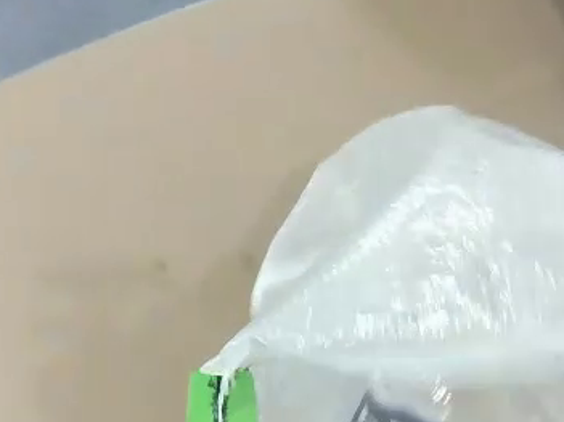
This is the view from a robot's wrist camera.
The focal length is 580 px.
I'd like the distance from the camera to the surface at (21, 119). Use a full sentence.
Along the camera's viewing axis, the surface at (21, 119) is 38.6 centimetres out.
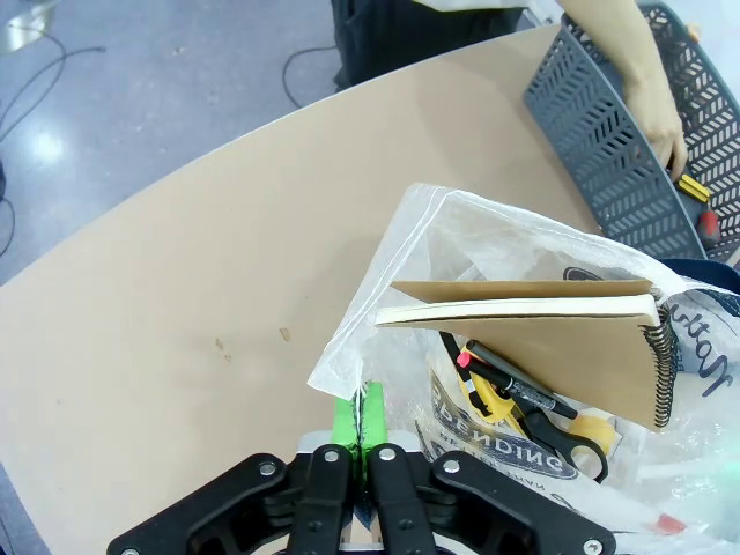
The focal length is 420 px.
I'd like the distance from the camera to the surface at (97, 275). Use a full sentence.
Along the camera's viewing axis, the surface at (97, 275) is 34.9 centimetres out.
